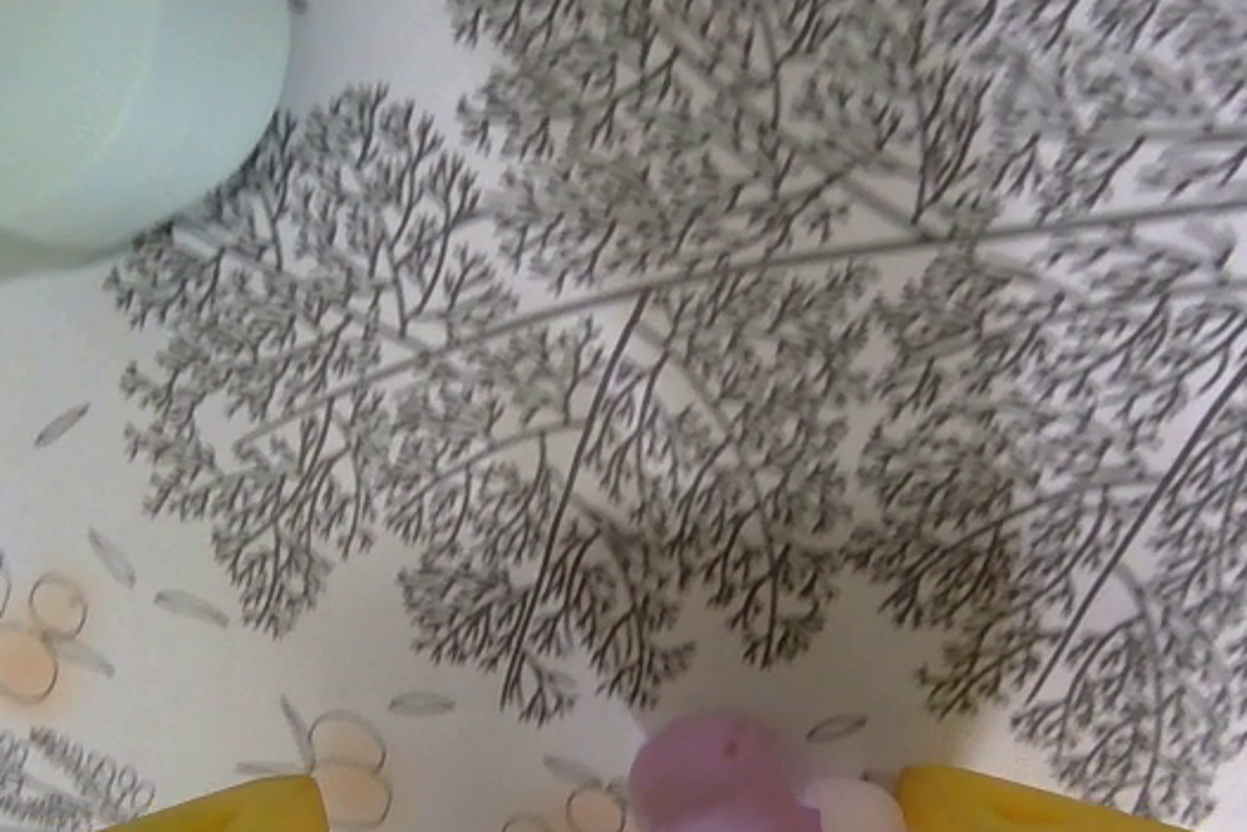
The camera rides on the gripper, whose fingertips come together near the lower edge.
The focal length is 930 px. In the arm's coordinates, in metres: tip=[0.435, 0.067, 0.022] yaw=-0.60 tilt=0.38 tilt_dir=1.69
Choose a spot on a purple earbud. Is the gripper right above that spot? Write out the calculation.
Purple earbud: pixel (733, 828)
Where the gripper would land: (619, 798)
Error right in the picture ≈ 0.013 m
Error up in the picture ≈ 0.003 m
Picture right, in the arm's axes = (cos(yaw), sin(yaw)) = (cos(-0.60), sin(-0.60)) = (0.825, -0.565)
Picture up, in the arm's axes = (-sin(yaw), cos(yaw)) = (0.565, 0.825)
Move = error right × picture right + error up × picture up = 0.013 × (0.825, -0.565) + 0.003 × (0.565, 0.825) = (0.012, -0.005) m
Target = tip + move = (0.435, 0.067) + (0.012, -0.005) = (0.447, 0.062) m
Distance to move = √(0.012² + (-0.005)²) = 0.013 m
Lined up (within 0.02 m)? 0.013 < 0.02, so yes
